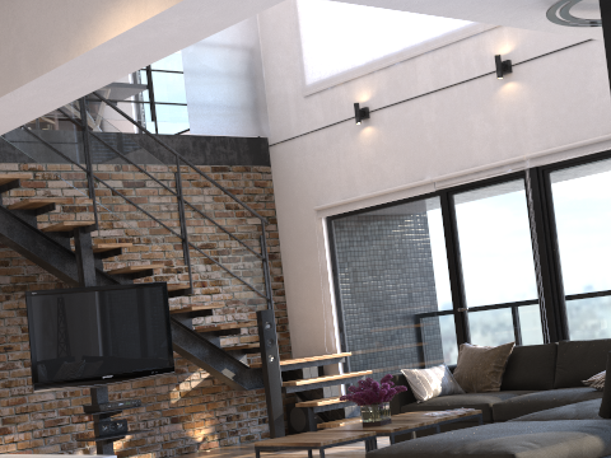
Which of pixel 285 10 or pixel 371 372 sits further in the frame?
pixel 285 10

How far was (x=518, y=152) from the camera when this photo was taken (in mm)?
8843

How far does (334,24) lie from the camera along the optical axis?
34.6 feet

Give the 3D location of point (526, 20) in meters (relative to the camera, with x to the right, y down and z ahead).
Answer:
(0.85, -0.80, 4.31)

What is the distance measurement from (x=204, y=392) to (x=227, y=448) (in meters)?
0.56

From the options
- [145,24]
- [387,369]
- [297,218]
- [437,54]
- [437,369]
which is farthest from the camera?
[297,218]

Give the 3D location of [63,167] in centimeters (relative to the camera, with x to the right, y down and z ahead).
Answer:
(-185, -47, 892)

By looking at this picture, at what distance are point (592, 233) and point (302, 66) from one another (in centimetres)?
370

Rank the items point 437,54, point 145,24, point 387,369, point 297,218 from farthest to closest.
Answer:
1. point 297,218
2. point 387,369
3. point 437,54
4. point 145,24

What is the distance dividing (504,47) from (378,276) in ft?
8.15

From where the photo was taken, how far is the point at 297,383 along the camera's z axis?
974cm

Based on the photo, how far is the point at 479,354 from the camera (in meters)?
8.36

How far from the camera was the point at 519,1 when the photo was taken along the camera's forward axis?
4.04m

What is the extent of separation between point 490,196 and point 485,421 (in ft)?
7.50

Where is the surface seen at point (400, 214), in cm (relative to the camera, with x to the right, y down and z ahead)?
(85, -13, 1003)

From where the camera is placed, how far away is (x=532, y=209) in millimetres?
8787

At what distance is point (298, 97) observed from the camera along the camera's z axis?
433 inches

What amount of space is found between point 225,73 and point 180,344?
2810mm

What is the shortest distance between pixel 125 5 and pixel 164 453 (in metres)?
6.36

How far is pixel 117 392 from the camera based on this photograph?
9994 mm

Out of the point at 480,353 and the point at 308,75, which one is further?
the point at 308,75

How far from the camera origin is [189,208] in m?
9.57
